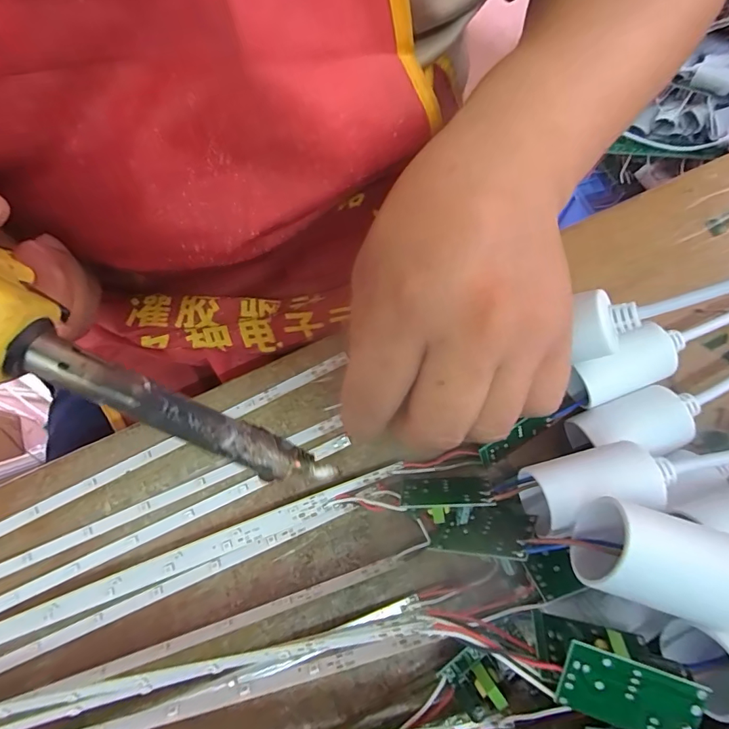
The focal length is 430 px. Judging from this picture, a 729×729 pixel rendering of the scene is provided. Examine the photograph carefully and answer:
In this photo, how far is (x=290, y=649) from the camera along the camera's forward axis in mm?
147

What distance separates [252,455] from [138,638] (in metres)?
0.109

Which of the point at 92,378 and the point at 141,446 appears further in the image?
the point at 141,446

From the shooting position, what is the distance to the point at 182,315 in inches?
10.29

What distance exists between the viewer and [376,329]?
0.474ft

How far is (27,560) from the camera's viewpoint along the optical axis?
19.3 cm

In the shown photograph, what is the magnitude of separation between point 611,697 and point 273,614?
124 millimetres

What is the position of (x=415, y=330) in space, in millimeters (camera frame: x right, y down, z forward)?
(17, -11, 140)

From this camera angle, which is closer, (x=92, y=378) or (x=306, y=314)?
(x=92, y=378)

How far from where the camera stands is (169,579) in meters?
0.191

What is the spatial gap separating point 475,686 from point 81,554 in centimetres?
17.4

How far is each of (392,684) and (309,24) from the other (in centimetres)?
26.3

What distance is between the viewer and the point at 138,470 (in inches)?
8.13

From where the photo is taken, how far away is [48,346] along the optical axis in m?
0.133

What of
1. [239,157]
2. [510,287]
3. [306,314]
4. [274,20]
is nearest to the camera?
[510,287]

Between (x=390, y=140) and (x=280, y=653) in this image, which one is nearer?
(x=280, y=653)

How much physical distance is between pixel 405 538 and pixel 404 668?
0.162 ft

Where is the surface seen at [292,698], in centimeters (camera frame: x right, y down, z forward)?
(-2.8, 13.3, 17.6)

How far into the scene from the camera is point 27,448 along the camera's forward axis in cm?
94.1

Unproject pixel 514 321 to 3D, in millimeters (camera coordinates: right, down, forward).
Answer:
(47, -14, 135)

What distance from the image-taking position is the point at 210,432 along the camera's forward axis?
14.1 cm

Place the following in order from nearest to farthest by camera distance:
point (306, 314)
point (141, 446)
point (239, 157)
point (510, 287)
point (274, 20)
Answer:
point (510, 287), point (274, 20), point (239, 157), point (141, 446), point (306, 314)

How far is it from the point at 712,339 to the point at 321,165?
212 millimetres
